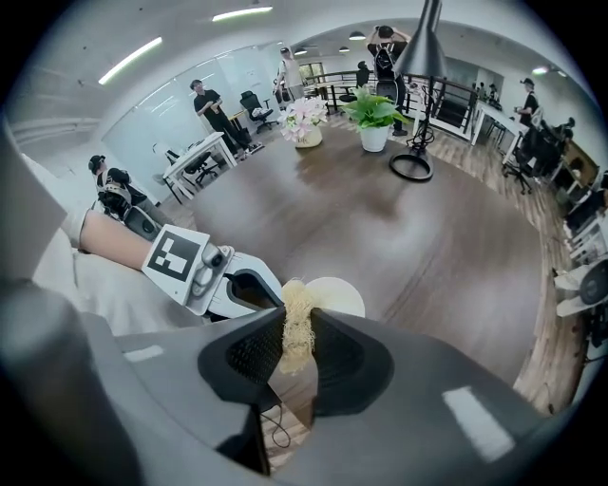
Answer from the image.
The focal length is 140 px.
If I'm looking through this camera, how far away is the spot at pixel (316, 112) (cm)?

Estimated at 43.4cm.

Which is closer to where the photo was taken from, the spot at pixel (383, 294) or the spot at pixel (296, 131)?

Going with the spot at pixel (383, 294).

Range to the spot at pixel (238, 118) (cm)?

Approximately 284.5cm.

Of the spot at pixel (207, 222) and the spot at pixel (313, 307), which sits deeper in the scene?

The farther one is the spot at pixel (207, 222).

If you stretched a string from the spot at pixel (313, 307) straight to the spot at pixel (207, 222), how long would it be (cm)?

~50.6cm

Now find how far the spot at pixel (383, 294) is from the spot at pixel (238, 118). [cm]

About 446.3cm, straight-line.

